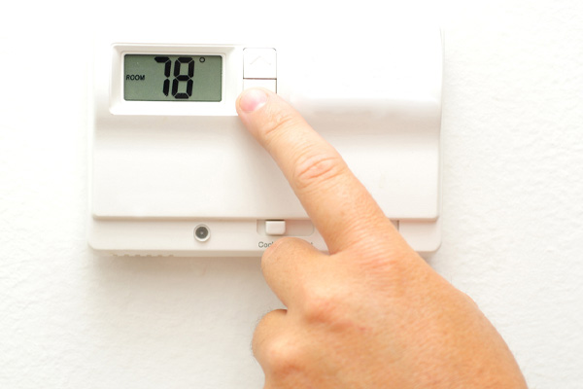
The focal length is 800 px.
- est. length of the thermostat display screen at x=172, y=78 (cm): 3.6
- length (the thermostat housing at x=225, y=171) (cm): 12.7
